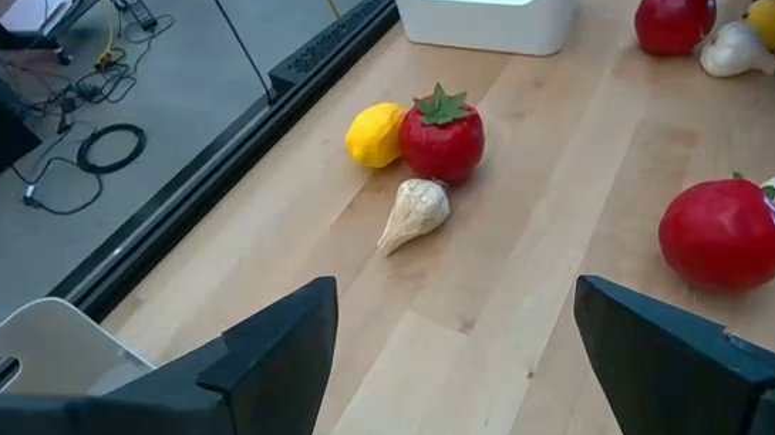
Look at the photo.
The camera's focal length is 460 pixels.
Query: After rotating the image a quarter turn to the left, would the lemon at x=373, y=147 sit below or above the red tomato at x=727, y=232?
Result: below
Query: To check whether a tray fits between them, you run a ruler from the red tomato at x=727, y=232 toward the lemon at x=373, y=147. Which way in the picture does it point, right or left?
Result: left
